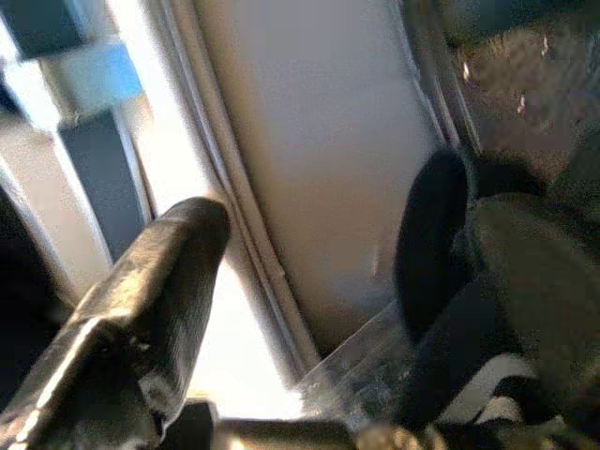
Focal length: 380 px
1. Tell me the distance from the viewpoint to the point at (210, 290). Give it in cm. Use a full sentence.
The point at (210, 290) lies at roughly 8 centimeters from the camera.
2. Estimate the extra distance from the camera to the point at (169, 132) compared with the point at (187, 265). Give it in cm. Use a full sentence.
From the camera, the point at (169, 132) is more distant than the point at (187, 265) by 4 centimeters.
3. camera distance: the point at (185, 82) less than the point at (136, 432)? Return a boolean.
false
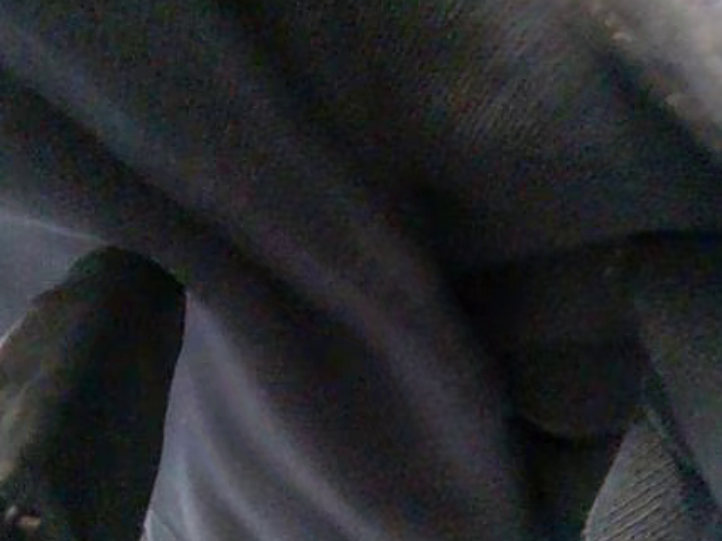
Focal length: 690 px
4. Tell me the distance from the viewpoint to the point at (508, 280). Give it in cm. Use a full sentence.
The point at (508, 280) lies at roughly 10 centimeters from the camera.
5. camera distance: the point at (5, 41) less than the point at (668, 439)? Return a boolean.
true
